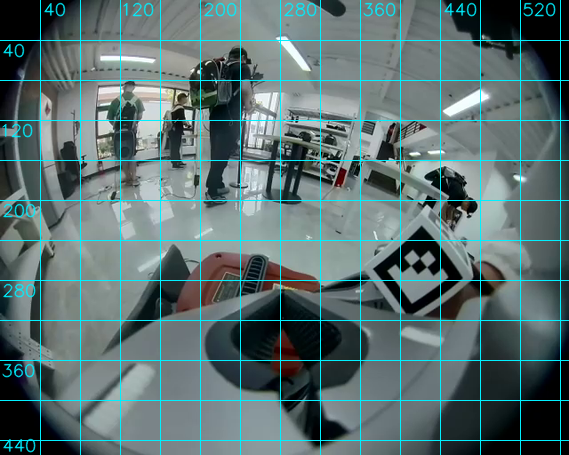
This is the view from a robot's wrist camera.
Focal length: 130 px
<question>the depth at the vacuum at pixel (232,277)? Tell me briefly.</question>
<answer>It's 0.22 m away.</answer>
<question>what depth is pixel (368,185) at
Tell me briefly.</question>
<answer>4.31 m from the camera.</answer>
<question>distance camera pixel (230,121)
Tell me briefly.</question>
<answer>Estimated at 1.01 m.</answer>
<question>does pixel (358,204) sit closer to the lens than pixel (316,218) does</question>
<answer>no</answer>
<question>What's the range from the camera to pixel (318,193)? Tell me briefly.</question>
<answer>Depth: 2.36 m.</answer>
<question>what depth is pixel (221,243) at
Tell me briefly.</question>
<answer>0.86 m, roughly.</answer>
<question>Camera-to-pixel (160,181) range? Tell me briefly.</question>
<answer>Approximately 1.62 m.</answer>
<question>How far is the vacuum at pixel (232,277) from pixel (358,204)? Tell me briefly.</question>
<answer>Around 2.60 m.</answer>
